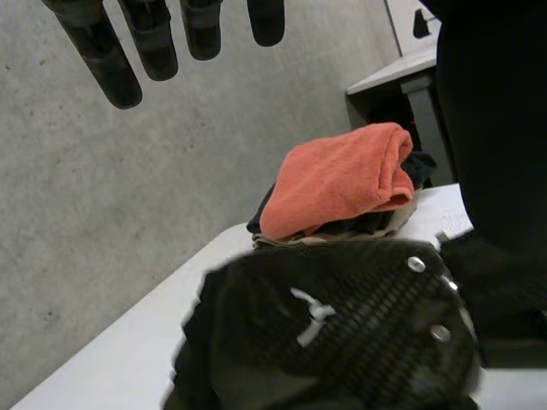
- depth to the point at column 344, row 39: 70.4 inches
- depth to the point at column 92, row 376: 21.6 inches
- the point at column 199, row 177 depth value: 36.1 inches
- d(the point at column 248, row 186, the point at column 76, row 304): 20.7 inches
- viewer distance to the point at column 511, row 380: 11.6 inches
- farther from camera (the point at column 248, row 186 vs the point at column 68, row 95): The point at column 248, row 186
